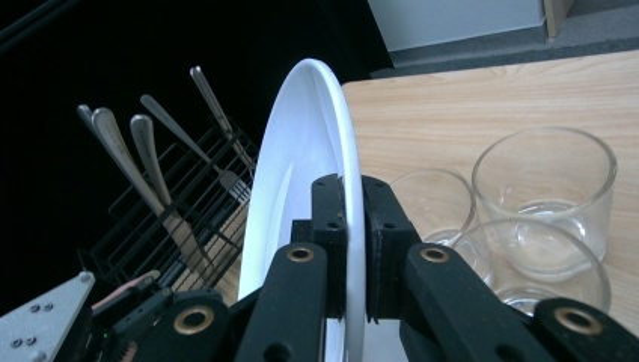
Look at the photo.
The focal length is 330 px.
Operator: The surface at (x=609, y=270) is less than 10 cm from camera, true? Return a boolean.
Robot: false
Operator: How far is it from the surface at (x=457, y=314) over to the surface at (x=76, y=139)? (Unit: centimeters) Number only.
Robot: 115.8
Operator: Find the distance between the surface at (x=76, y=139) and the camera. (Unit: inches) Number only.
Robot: 37.2
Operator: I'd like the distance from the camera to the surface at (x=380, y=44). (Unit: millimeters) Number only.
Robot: 1483
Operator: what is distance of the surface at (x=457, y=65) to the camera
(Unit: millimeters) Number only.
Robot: 1488
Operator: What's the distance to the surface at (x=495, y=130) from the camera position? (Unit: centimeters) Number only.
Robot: 34.8
